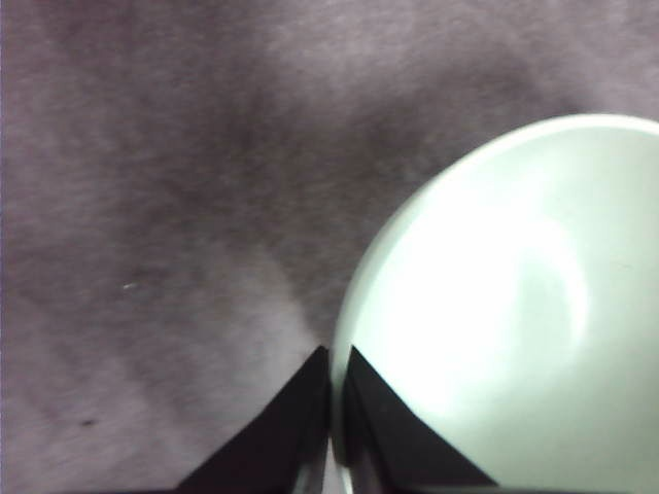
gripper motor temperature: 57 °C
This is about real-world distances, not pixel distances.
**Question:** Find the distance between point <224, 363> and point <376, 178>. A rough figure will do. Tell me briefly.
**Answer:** The distance is about 0.08 m.

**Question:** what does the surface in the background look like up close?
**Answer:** it's mottled, with uneven darker and lighter patches.

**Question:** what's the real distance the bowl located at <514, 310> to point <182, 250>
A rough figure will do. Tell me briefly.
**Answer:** About 0.11 m apart.

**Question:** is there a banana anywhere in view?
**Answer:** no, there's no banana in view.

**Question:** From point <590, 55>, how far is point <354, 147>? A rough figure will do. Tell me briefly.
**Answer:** Roughly 0.10 m in a straight line.

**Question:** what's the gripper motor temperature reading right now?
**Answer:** 57 °c

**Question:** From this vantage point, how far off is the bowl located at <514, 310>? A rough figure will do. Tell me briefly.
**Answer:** About 0.16 m from the camera.

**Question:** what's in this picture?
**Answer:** a smooth, pale rounded object that looks like a bowl or dish sits partly in view on a mottled greyish-purple surface, with dark gripper parts at the bottom edge.

